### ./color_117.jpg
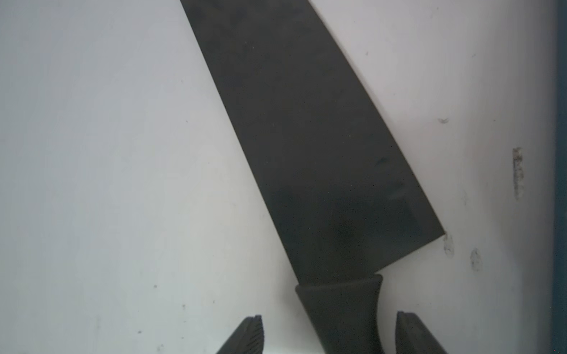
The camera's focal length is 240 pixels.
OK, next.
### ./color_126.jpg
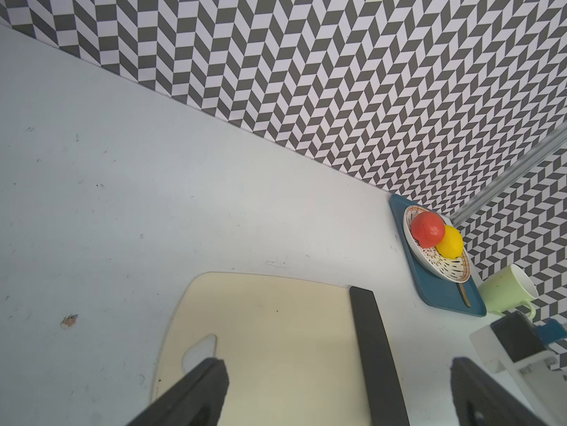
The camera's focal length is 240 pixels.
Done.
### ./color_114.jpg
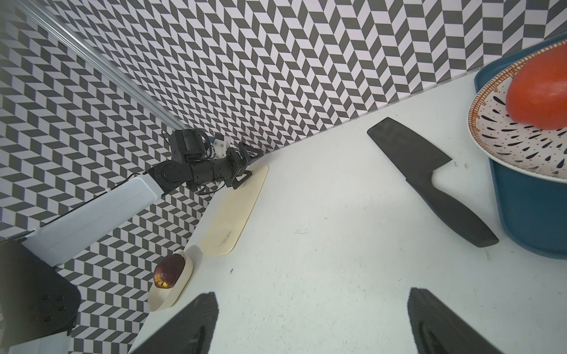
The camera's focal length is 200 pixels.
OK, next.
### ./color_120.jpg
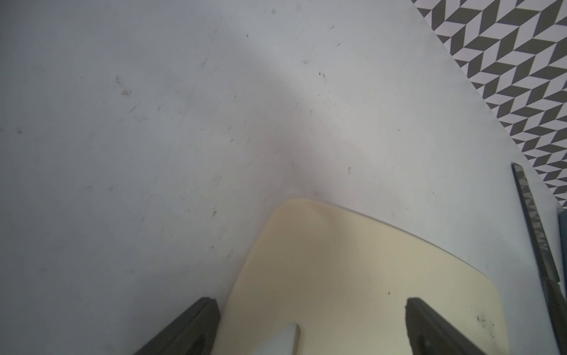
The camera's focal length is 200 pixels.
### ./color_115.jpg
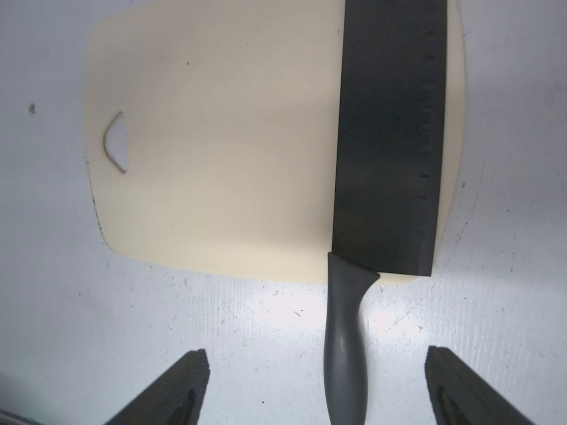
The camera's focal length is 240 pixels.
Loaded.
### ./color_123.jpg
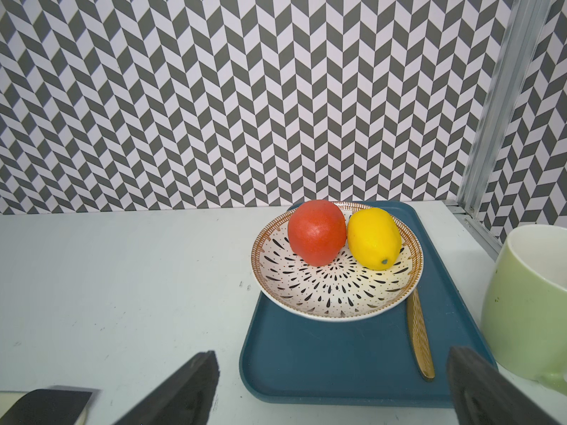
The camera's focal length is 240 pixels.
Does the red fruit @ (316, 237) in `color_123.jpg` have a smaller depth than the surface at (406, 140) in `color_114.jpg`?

yes

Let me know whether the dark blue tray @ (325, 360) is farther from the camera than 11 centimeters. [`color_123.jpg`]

yes

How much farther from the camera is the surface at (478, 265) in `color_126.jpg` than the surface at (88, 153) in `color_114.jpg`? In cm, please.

10.2 centimeters

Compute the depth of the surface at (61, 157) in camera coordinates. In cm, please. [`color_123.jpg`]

46.8 centimeters

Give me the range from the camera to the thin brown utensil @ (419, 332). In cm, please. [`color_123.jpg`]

21.0 centimeters

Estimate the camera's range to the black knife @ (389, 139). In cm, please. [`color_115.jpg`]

14.5 centimeters

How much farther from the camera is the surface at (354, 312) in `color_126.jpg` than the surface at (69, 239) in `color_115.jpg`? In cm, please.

12.5 centimeters

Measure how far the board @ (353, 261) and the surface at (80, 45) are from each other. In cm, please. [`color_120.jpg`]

18.9 centimeters

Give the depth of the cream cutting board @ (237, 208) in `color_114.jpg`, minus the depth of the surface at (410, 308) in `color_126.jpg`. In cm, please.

12.1 centimeters

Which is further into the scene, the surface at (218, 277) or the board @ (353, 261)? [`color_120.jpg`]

the board @ (353, 261)

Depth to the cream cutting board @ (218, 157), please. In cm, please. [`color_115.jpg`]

18.1 centimeters

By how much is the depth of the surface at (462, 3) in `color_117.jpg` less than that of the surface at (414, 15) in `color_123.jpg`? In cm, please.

20.6 centimeters

